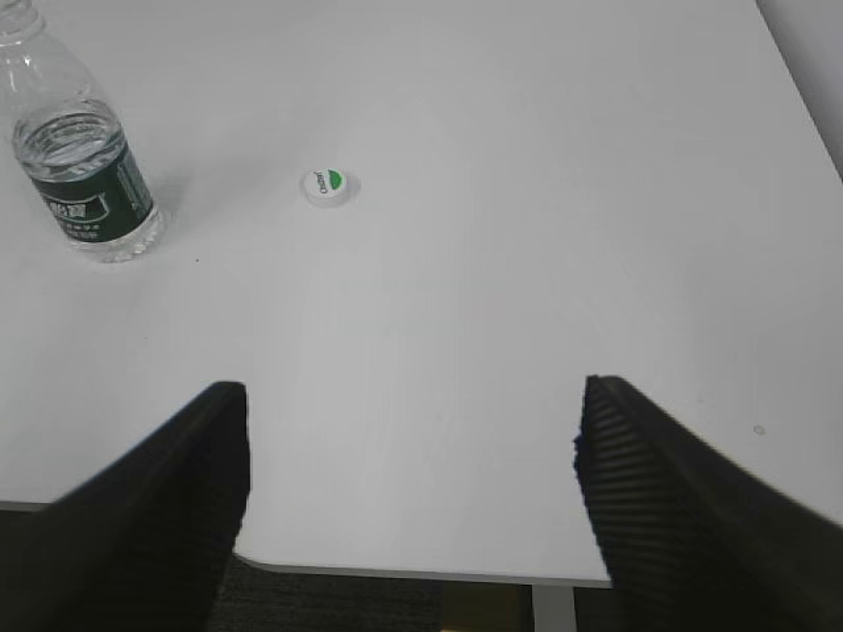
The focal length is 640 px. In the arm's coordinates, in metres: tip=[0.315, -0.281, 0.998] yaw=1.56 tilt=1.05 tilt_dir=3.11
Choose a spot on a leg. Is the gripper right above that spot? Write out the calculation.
Leg: pixel (553, 606)
Going straight down, the gripper lands at: (390, 631)
Offset right in the image ~ 0.095 m
Offset up in the image ~ 0.020 m
Image right, in the arm's axes = (cos(yaw), sin(yaw)) = (cos(1.56), sin(1.56)) = (0.011, 1.000)
Image up, in the arm's axes = (-sin(yaw), cos(yaw)) = (-1.000, 0.011)
Move = offset right * image right + offset up * image up = 0.095 * (0.011, 1.000) + 0.020 * (-1.000, 0.011) = (-0.019, 0.095) m
Goal = tip + move = (0.315, -0.281) + (-0.019, 0.095) = (0.296, -0.186) m
Distance to move = sqrt((-0.019)**2 + 0.095**2) = 0.097 m
Lined up (within 0.02 m)? 0.097 >= 0.02, so no
